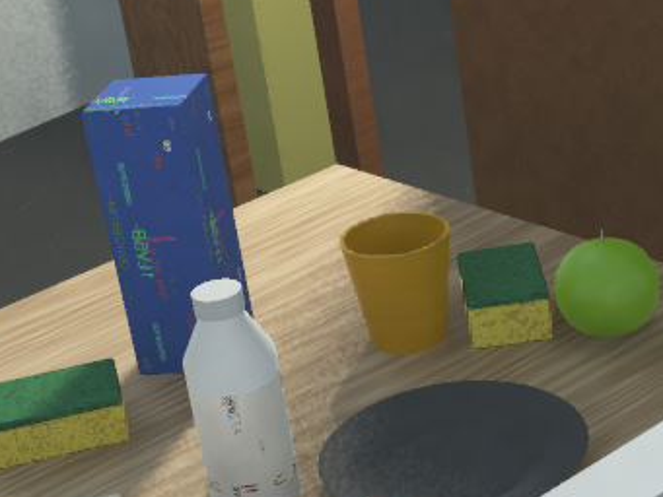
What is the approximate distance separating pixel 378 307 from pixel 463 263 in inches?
3.35

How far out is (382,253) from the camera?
1.247 m

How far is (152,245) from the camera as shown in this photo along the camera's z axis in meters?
1.202

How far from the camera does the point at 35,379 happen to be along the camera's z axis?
119.3 cm

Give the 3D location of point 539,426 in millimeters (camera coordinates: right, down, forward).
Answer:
(129, 110, 1076)

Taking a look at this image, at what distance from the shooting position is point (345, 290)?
4.360 ft

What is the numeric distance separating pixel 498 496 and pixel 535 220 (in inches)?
26.10

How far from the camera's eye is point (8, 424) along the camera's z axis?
1.142 metres

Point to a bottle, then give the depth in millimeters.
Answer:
(240, 406), 1021 millimeters

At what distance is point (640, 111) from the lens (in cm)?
148.9

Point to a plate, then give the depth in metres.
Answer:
(455, 449), 1.079 metres

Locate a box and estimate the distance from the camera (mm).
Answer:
(164, 206), 1188 mm

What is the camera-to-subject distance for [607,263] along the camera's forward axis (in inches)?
45.61

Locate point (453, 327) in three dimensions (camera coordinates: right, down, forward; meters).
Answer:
(0.088, 0.056, 1.243)

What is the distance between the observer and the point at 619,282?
45.41 inches

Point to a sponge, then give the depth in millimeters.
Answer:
(49,414), 1144 millimeters
